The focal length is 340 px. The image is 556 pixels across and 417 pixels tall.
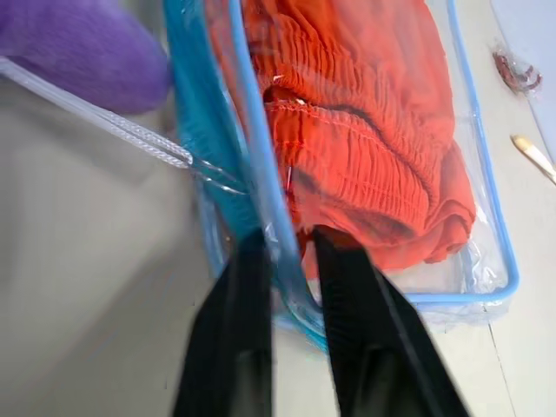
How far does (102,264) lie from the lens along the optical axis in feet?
0.361

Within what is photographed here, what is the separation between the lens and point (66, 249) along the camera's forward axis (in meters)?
0.106

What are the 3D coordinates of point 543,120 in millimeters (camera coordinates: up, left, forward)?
(130, -403, 504)

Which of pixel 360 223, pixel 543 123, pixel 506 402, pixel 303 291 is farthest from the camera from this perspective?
pixel 543 123

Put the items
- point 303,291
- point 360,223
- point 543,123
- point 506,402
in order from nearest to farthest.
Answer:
point 303,291 → point 360,223 → point 506,402 → point 543,123

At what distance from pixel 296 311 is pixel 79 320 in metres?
0.065

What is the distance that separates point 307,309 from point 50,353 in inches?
2.86

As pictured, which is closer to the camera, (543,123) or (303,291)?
(303,291)

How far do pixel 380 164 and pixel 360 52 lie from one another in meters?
0.045

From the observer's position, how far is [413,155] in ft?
0.468

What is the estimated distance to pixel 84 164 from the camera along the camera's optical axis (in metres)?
0.116

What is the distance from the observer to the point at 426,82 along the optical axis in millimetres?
164

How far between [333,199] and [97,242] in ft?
0.258

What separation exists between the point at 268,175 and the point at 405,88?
96 millimetres

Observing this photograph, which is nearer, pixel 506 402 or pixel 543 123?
pixel 506 402

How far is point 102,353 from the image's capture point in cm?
10.1

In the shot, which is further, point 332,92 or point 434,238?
point 434,238

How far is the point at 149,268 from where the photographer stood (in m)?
0.117

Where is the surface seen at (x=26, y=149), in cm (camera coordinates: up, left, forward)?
(1.8, 7.8, 10.7)

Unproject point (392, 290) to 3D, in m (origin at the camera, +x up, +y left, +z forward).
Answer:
(-0.017, -0.025, 0.071)

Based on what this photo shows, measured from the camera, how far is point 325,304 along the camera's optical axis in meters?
0.079

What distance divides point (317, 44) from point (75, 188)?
3.77 inches

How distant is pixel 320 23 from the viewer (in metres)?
0.125
